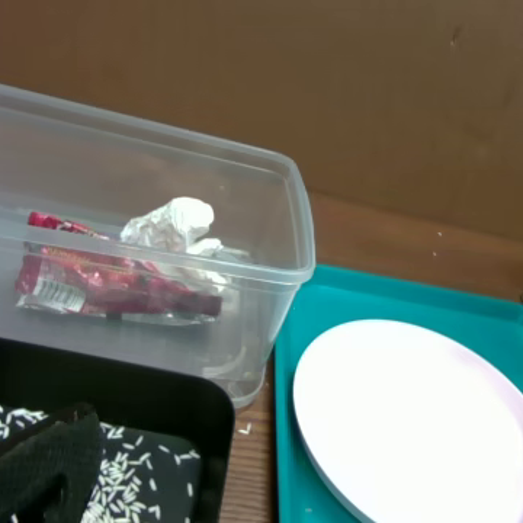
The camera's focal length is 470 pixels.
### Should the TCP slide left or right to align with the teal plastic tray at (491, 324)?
Easy: right.

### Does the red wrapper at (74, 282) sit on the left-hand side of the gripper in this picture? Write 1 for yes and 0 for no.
1

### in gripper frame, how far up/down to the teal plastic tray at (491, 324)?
You'd move 7.6 inches down.

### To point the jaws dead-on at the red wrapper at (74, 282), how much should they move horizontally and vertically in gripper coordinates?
It's 5.0 inches left and 1.6 inches down in the gripper's frame.

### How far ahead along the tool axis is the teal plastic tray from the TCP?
Approx. 13.0 inches.

